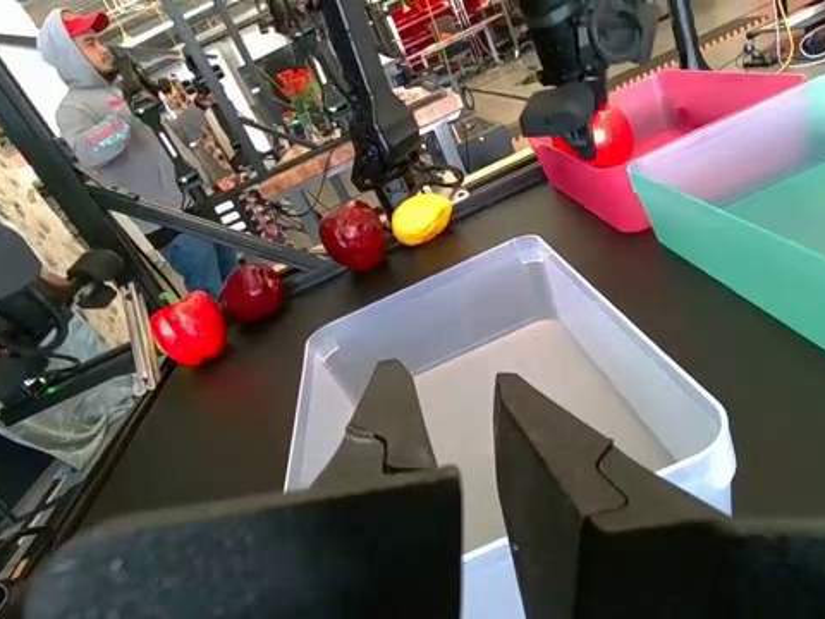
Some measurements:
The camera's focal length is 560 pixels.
Q1. If we want the apple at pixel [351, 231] and the red bell pepper at pixel [186, 324] less likely to touch, which way should the red bell pepper at pixel [186, 324] be nudged sideways in the picture, left or right?
A1. Left.

Q2. To move the shallow pink plastic tray at pixel [679, 100] closer to the middle of the picture, which way would it have to go, right or left?
A2. Left.

Q3. Should I advise someone starting from the apple to search to the right in the image for the red bell pepper at pixel [186, 324]?
A3. No.

Q4. If the shallow pink plastic tray at pixel [679, 100] must end up exactly halfway across the photo, which way does it travel, right or left?
A4. Left.

